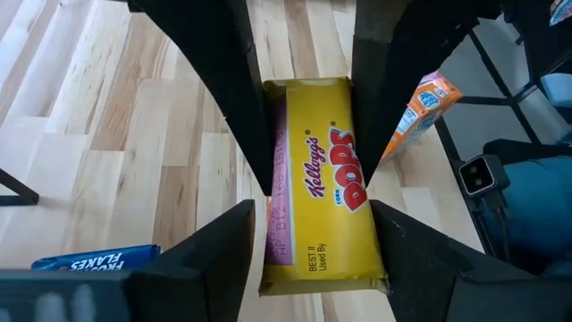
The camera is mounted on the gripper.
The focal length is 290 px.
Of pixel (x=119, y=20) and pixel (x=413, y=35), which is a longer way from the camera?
Pixel (x=119, y=20).
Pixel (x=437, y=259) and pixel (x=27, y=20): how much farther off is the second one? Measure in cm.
34.5cm.
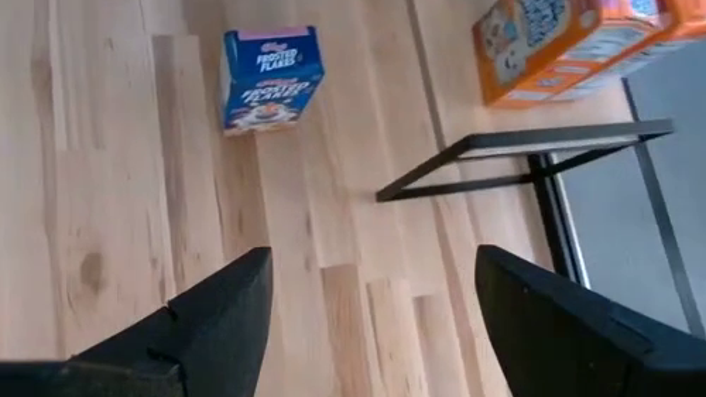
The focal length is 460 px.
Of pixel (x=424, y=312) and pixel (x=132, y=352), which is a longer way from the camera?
Pixel (x=424, y=312).
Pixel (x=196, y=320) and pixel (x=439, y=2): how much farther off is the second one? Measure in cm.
30.3cm.
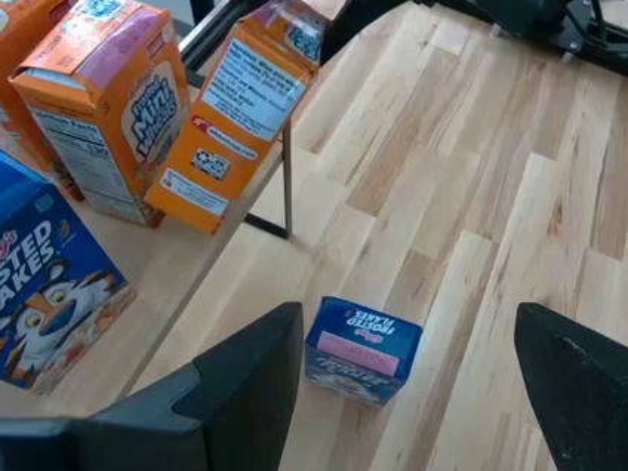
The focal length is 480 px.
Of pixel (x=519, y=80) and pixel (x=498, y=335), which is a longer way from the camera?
Pixel (x=519, y=80).
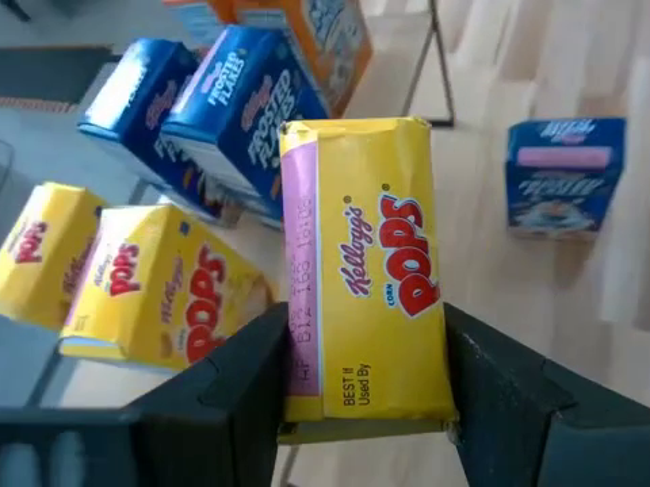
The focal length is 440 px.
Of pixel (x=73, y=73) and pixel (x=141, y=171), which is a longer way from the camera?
Pixel (x=73, y=73).
